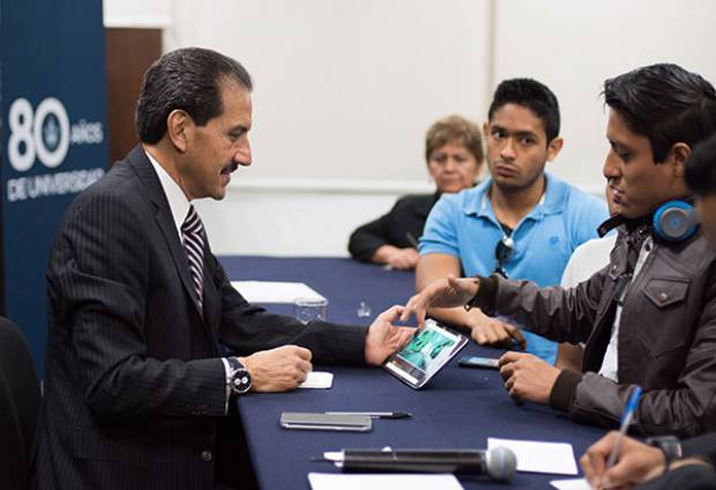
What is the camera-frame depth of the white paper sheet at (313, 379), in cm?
252.1
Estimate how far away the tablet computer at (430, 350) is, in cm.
254.9
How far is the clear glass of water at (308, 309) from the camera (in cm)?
325.2
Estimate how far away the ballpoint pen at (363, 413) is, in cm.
220.5
